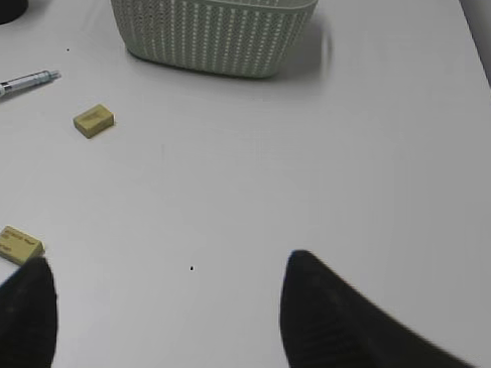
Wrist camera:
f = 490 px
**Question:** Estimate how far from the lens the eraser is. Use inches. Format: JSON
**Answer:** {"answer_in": 14.6}

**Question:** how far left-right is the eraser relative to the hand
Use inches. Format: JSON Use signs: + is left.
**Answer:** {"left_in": 4.4}

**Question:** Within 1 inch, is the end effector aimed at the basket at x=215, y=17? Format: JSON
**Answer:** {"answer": false}

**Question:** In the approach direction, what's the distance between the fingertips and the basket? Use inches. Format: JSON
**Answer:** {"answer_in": 14.8}

